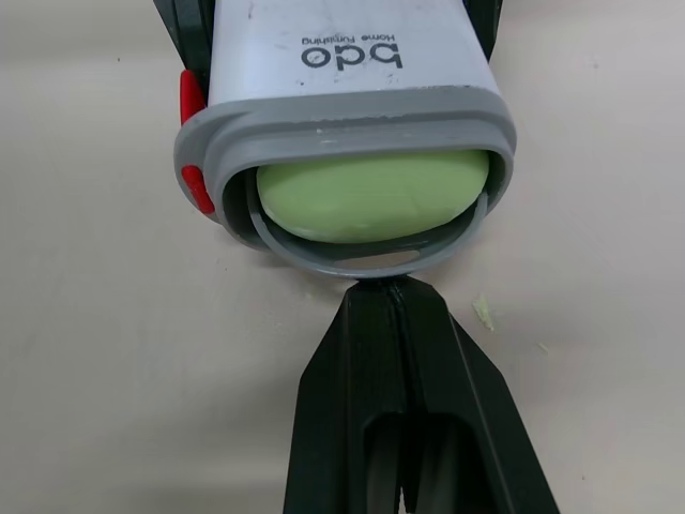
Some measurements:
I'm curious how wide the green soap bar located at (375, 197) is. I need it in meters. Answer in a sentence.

The width across the green soap bar located at (375, 197) works out to 0.017 m.

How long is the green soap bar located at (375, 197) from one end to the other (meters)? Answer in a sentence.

From one end to the other, the green soap bar located at (375, 197) is roughly 0.045 m.

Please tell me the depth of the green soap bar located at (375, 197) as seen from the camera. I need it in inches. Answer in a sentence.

Measured from the camera, the green soap bar located at (375, 197) is 3.2 in away.

